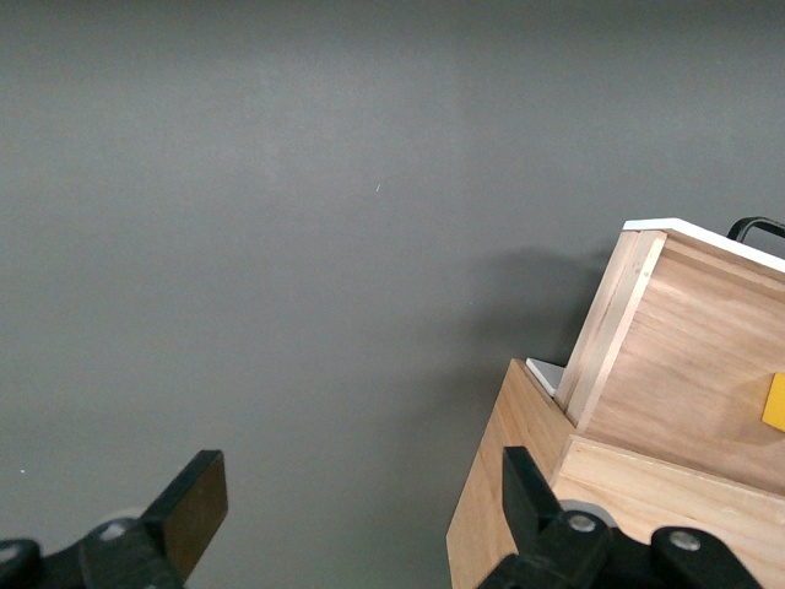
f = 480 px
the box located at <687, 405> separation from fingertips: 41.6 centimetres
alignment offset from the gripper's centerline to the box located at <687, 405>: right: 29.2 centimetres, down: 6.6 centimetres
